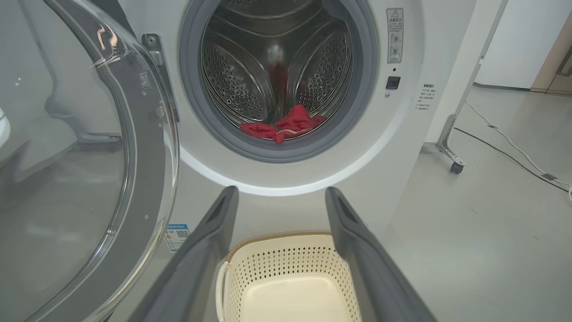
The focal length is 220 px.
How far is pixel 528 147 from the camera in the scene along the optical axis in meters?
1.209

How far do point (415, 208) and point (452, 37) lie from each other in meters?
0.611

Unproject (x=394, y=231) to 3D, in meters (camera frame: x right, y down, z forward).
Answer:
(0.331, 0.228, 0.668)

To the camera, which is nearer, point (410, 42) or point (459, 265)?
point (410, 42)

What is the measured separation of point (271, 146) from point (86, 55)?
30.4cm

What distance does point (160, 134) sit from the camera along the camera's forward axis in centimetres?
24.9

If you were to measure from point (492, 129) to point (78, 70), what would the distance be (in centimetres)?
199.4

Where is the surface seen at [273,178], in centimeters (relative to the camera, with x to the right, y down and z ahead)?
(-2.9, 4.4, 45.5)

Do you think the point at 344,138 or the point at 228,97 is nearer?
the point at 344,138

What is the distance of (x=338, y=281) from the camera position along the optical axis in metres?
0.499

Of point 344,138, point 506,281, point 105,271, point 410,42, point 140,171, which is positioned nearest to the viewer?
point 105,271

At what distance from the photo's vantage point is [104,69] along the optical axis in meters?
0.203

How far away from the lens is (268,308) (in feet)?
1.518

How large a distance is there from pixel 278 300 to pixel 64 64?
1.738ft

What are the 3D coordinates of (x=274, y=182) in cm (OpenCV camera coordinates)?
(-2.6, 5.3, 46.0)

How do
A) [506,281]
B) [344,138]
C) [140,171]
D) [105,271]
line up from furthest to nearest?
1. [506,281]
2. [344,138]
3. [140,171]
4. [105,271]

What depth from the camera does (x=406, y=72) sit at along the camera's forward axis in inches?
13.88

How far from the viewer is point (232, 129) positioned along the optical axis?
40.9 cm

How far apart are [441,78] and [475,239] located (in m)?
0.596

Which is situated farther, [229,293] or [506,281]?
[506,281]

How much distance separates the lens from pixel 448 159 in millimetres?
1040

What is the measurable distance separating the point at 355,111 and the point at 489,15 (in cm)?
85.3

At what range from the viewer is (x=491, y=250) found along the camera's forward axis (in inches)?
24.56
